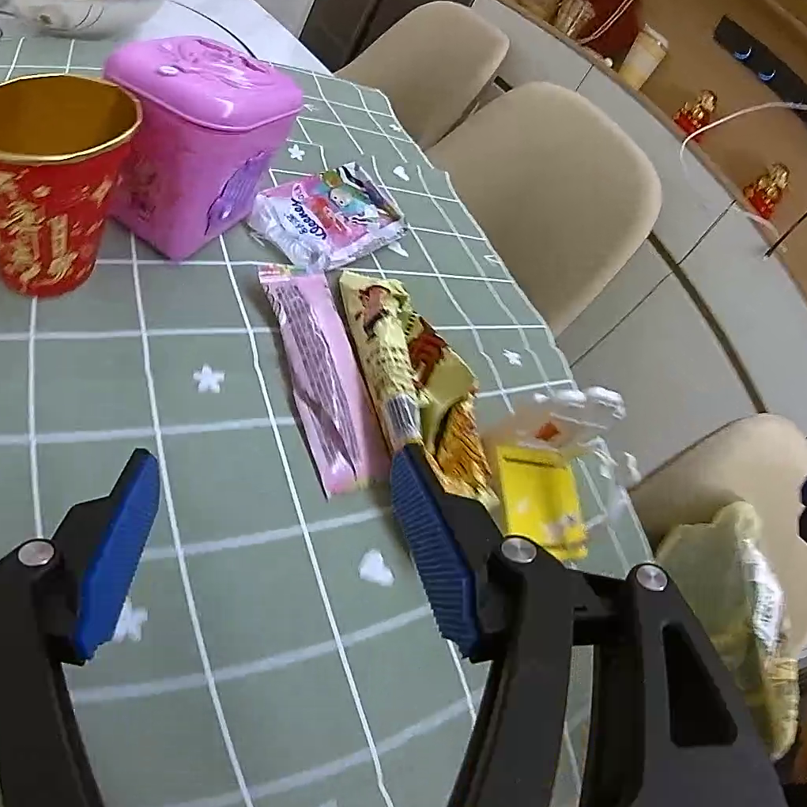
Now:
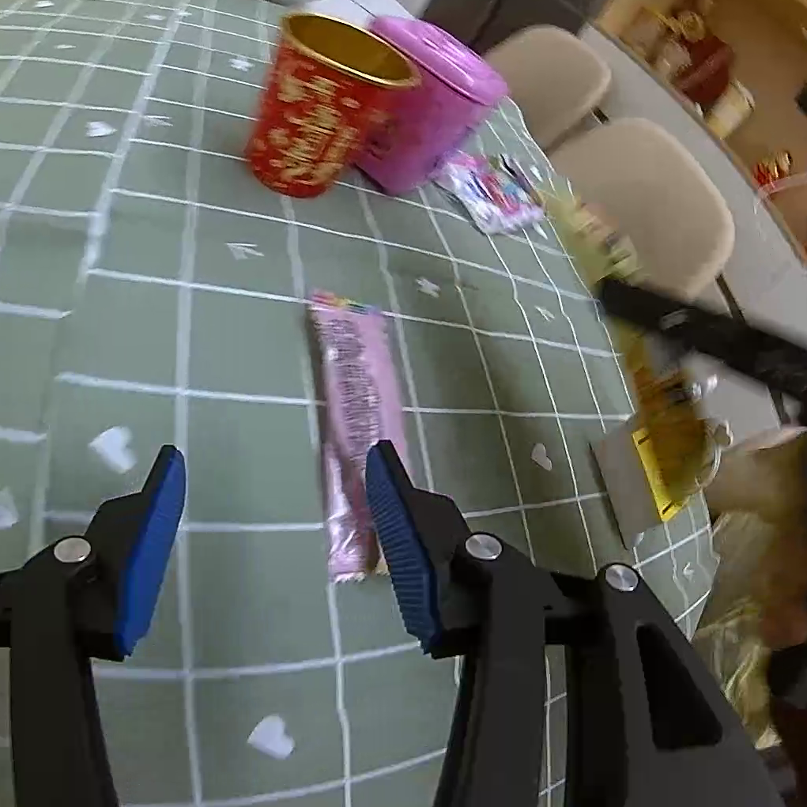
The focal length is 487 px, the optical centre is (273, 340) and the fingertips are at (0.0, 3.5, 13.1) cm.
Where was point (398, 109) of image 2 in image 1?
[147, 161]
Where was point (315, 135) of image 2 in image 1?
[26, 234]
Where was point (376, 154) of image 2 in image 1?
[145, 217]
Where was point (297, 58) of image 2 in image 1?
out of view
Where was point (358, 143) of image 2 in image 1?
[80, 225]
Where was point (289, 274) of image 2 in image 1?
[26, 405]
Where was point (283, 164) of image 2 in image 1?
[15, 269]
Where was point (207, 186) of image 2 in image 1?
out of view
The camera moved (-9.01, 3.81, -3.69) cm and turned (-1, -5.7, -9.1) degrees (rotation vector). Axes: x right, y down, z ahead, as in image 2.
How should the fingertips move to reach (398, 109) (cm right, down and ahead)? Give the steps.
Same point in image 1: (147, 161)
Lens distortion: too large to triangulate
Estimated depth ≈ 23.8 cm
Right of the camera ≈ 6.9 cm
Down from the camera ≈ -12.6 cm
Offset = (right, down, depth) - fingertips = (6.9, -12.6, 23.8) - (0.0, 3.5, 13.1) = (6.9, -16.1, 10.7) cm
Would the fingertips close on that exact spot? no
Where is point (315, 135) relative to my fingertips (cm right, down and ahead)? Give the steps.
Same point in image 1: (26, 234)
Lens distortion: too large to triangulate
Estimated depth ≈ 21.0 cm
Right of the camera ≈ 2.0 cm
Down from the camera ≈ -9.4 cm
Offset = (right, down, depth) - fingertips = (2.0, -9.4, 21.0) - (0.0, 3.5, 13.1) = (2.0, -12.9, 7.9) cm
Would the fingertips close on that exact spot? no
